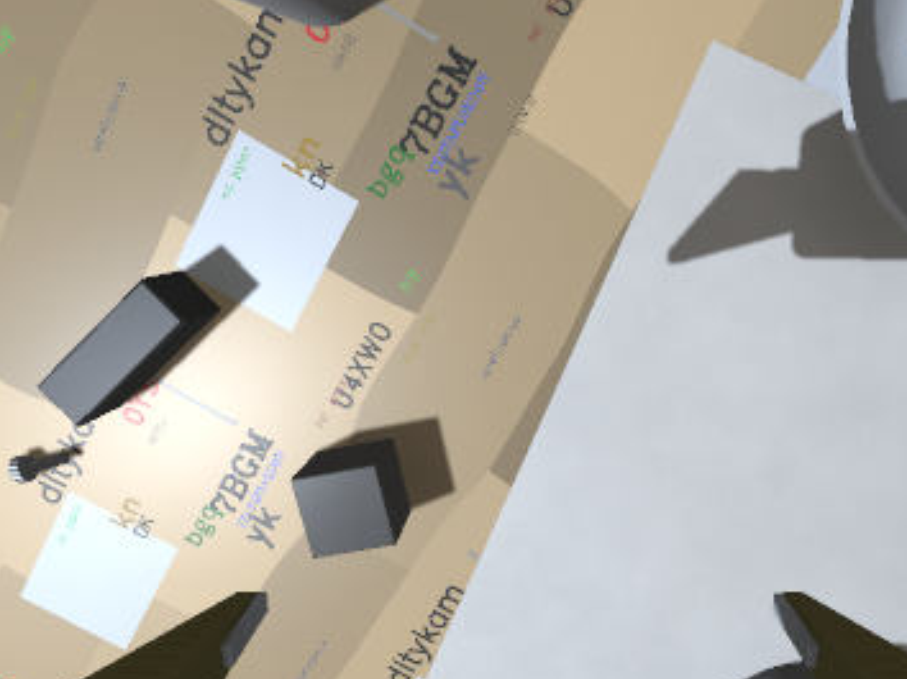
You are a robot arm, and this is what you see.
- Which way, up or down in its own camera frame, should the end effector shift to point directly at the block at pixel (129, 347)?
= up
- Which way, up or down in its own camera frame, should the end effector shift to point directly at the point at (421, 116)?
= up
- Give the horizontal offset in the image from the fingertips to the block at pixel (352, 498). Report lengths in centimeters.
= left 6.6
- How far across, left or right, is the bolt at pixel (32, 465) from the jaws (centimeters)?
= left 21.0
- How far away from the viewer does the block at pixel (129, 347) sit (centimeters)? Just the number.
= 27.7
- The block at pixel (352, 498) — depth (centimeters)? Just the number.
= 28.7
- lateral delta fingertips to the block at pixel (129, 347)
Report lengths in centimeters.
= left 14.7
